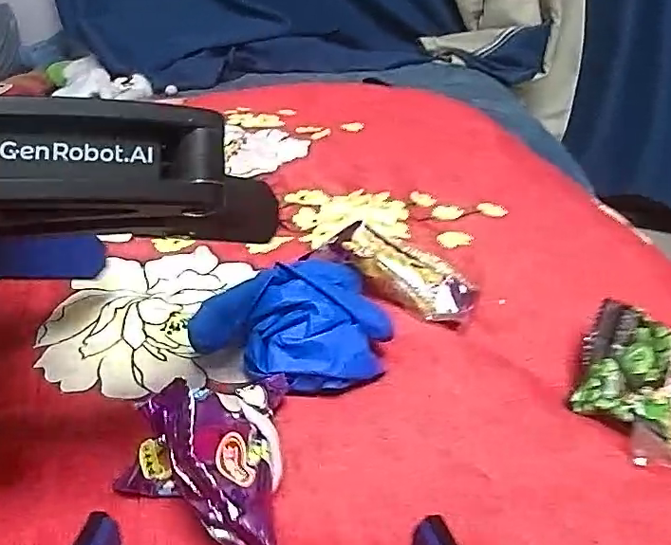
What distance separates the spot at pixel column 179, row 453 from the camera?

132 millimetres.

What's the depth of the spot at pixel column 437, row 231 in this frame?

313 millimetres.

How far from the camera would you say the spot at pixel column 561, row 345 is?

232 millimetres.

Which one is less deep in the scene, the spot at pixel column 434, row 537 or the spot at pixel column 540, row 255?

The spot at pixel column 434, row 537.

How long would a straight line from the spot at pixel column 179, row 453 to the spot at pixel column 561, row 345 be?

167 millimetres.

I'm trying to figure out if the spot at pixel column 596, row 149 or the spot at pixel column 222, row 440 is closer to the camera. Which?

The spot at pixel column 222, row 440.

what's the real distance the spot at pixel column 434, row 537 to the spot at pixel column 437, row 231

222 millimetres.

